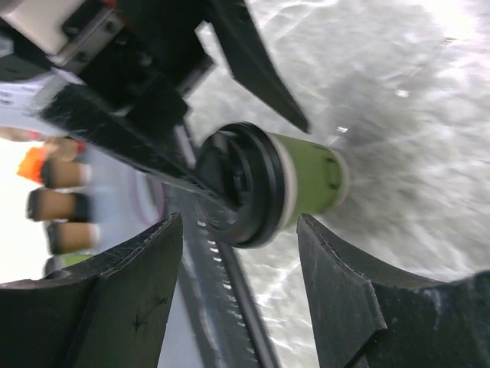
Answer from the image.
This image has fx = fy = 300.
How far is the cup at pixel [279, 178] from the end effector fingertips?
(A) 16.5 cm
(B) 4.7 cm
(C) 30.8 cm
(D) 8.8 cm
(B)
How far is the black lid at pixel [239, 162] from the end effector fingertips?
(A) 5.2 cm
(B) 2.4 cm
(A)
